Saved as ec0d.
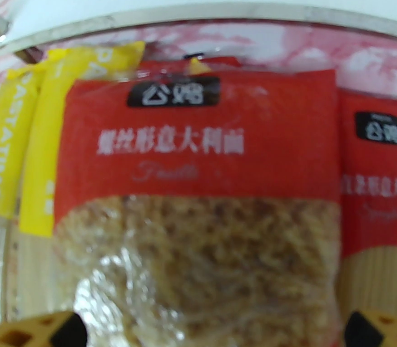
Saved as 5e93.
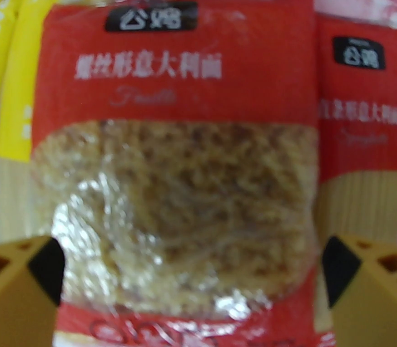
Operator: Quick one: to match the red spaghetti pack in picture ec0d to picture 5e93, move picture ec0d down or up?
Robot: up
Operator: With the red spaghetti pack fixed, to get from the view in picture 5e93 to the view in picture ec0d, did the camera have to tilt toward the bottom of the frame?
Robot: no
